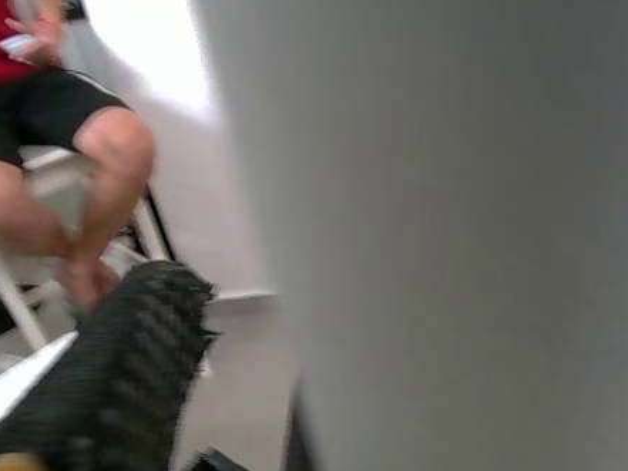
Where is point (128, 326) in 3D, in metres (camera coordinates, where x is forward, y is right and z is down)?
(0.086, -0.028, 0.014)

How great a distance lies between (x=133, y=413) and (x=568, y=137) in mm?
63

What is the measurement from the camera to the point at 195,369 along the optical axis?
0.091 m

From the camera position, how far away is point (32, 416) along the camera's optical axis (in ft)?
0.226

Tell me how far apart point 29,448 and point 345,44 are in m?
0.057

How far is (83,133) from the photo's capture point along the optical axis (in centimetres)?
116.4

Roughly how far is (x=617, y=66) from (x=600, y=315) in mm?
21

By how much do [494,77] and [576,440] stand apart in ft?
0.120

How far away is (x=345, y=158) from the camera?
4.7 cm

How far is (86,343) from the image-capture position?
8.2cm

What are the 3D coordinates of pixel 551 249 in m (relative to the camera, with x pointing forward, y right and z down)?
(0.047, 0.019, 0.001)

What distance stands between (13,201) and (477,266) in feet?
3.916

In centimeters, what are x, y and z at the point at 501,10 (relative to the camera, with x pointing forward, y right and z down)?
(4.0, 1.3, -1.5)

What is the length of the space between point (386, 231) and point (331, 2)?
0.018 metres

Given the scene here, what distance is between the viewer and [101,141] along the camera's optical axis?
1166 millimetres

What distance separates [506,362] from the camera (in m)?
0.053

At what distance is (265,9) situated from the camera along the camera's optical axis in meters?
0.045

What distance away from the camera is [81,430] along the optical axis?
0.071 metres
